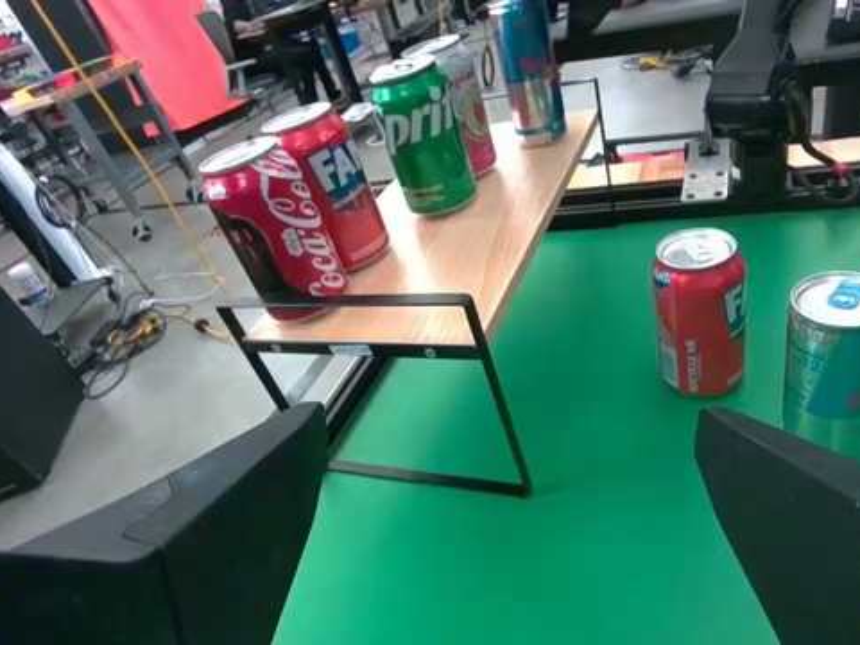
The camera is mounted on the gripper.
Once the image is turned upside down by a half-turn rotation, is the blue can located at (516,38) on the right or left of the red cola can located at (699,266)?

right

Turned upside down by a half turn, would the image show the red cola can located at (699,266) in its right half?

no

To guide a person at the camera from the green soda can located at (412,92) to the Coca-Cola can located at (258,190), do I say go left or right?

left

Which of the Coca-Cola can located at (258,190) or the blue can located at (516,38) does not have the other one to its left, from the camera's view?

the Coca-Cola can

